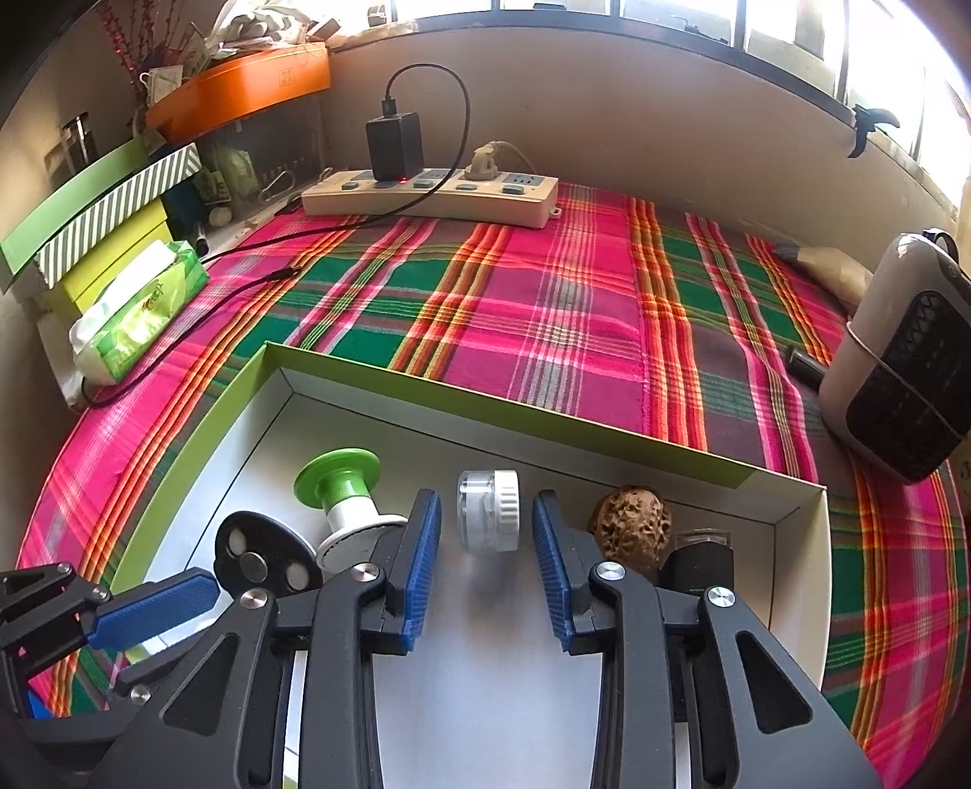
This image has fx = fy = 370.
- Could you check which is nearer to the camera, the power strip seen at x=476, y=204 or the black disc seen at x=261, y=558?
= black disc
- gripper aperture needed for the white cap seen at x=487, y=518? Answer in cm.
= 1.9
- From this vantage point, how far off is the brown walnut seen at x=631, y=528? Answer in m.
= 0.101
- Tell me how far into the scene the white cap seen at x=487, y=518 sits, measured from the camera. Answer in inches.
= 4.3
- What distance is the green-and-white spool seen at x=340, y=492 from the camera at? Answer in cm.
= 11.2
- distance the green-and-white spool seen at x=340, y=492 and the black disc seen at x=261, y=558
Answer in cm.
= 3.6
